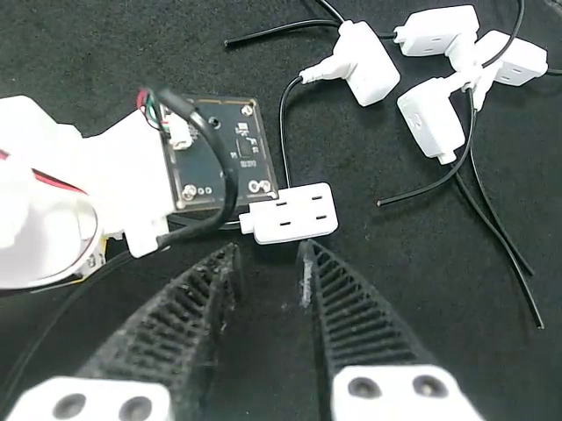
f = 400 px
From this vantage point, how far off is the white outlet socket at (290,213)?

23.6 centimeters

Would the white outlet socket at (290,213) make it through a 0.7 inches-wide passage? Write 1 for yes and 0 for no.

0

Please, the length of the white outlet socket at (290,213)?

5.7 centimeters

